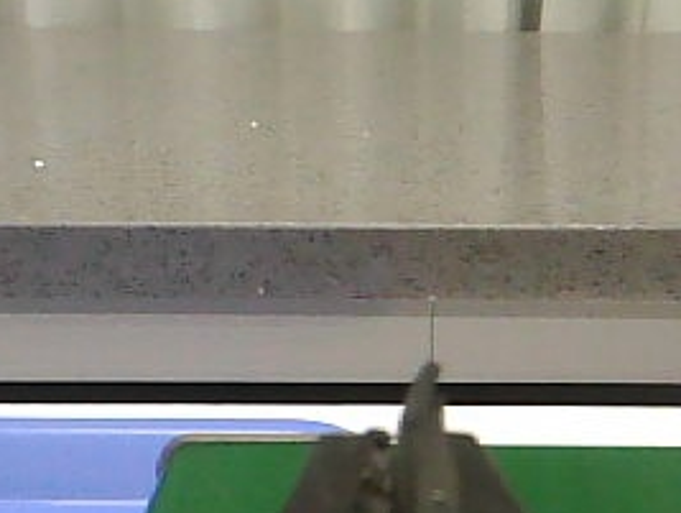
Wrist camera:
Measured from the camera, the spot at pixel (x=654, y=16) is 1.150 m away.
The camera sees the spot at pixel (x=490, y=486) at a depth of 0.103 m.
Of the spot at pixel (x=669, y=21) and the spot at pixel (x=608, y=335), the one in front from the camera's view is the spot at pixel (x=608, y=335).
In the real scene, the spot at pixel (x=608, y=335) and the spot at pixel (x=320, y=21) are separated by 0.626 m, point to point.
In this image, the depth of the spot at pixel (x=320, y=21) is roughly 1.174 m.
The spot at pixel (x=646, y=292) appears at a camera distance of 0.613 m.
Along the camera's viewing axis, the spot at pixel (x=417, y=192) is 0.660 m out.
